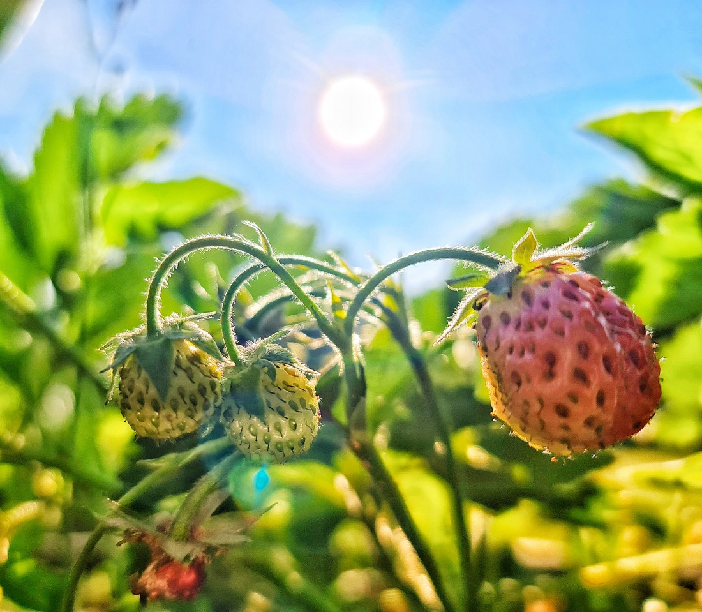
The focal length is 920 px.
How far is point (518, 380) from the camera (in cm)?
12.1
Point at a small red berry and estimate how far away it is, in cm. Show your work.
Pixel: (170, 579)
Opposite edges: (133, 586), (205, 574)
Span in pixels = sqrt((205 - 133)^2 + (586 - 574)^2) = 73 px
Real span ≈ 1.0 cm
Distance from the camera = focal length * real span / span in pixels = 920 * 1.0 / 73 = 12.6 cm
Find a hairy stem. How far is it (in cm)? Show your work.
Pixel: (238, 248)
Opposite edges: (156, 269), (344, 335)
Span in pixels = sqrt((344 - 156)^2 + (335 - 269)^2) = 199 px
Real span ≈ 2.8 cm
Distance from the camera = focal length * real span / span in pixels = 920 * 2.8 / 199 = 12.9 cm
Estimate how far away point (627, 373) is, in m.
0.12
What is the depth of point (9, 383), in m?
0.19
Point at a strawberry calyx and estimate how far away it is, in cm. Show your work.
Pixel: (159, 349)
Opposite edges: (103, 370), (211, 337)
Span in pixels = sqrt((211 - 103)^2 + (370 - 337)^2) = 113 px
Real span ≈ 1.6 cm
Distance from the camera = focal length * real span / span in pixels = 920 * 1.6 / 113 = 13.0 cm
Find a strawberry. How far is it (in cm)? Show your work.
Pixel: (563, 352)
Opposite edges: (506, 266), (619, 441)
Span in pixels = sqrt((619 - 506)^2 + (441 - 266)^2) = 208 px
Real span ≈ 2.8 cm
Distance from the camera = focal length * real span / span in pixels = 920 * 2.8 / 208 = 12.4 cm
